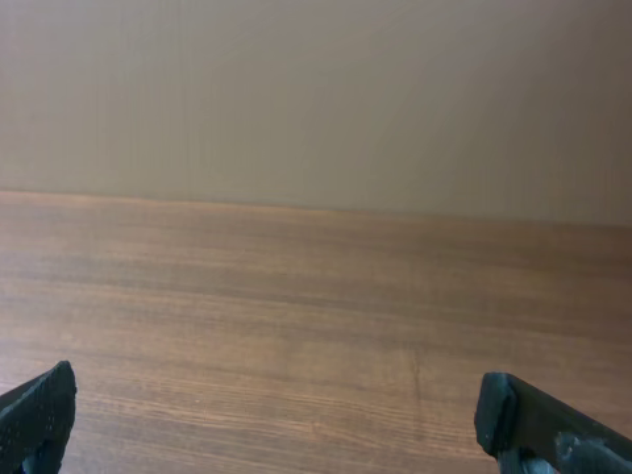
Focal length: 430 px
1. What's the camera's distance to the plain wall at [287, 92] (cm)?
55.8 cm
